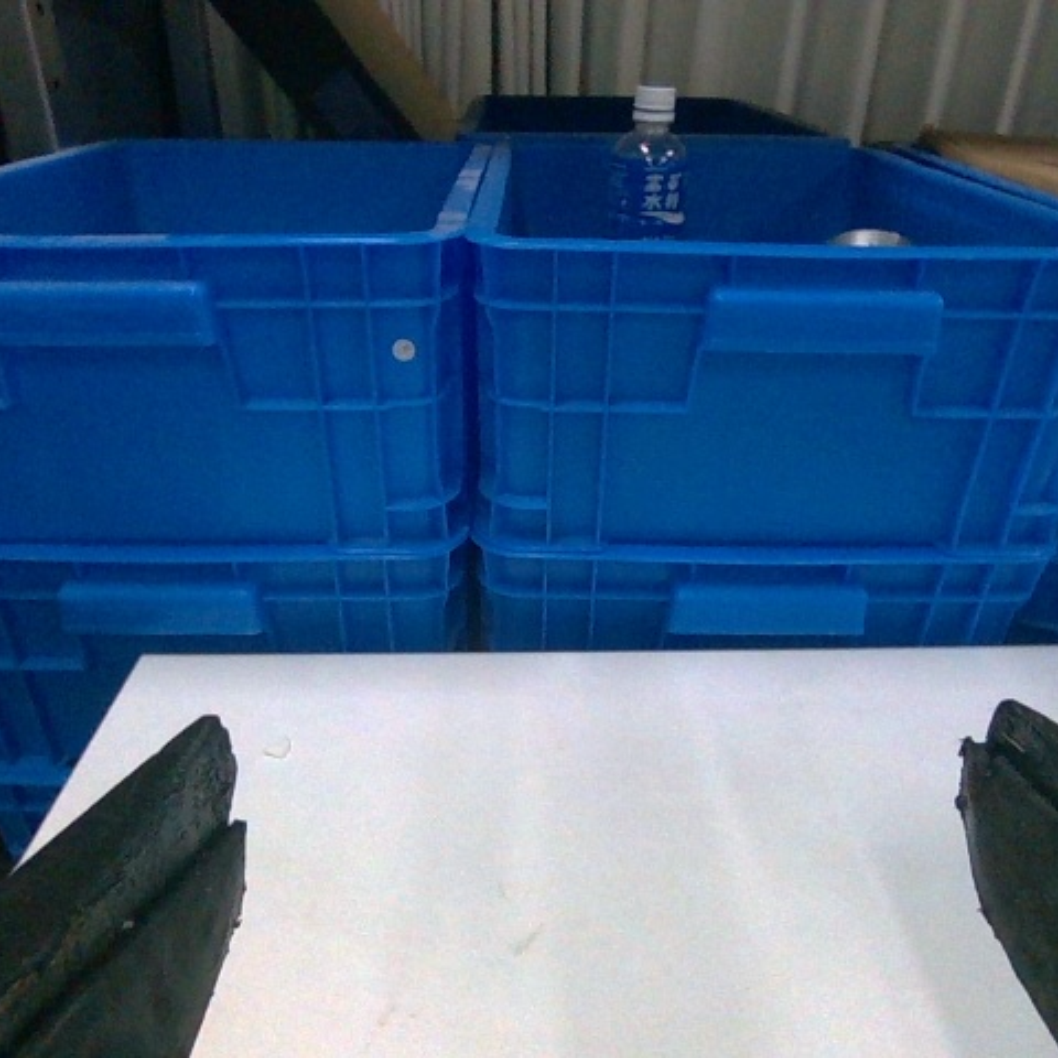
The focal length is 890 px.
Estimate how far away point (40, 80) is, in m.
0.770
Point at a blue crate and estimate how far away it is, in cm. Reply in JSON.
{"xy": [743, 384], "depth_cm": 41.9}
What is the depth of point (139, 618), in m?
0.464
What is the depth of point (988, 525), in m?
0.462
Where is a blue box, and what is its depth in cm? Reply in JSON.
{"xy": [616, 596], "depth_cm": 47.9}
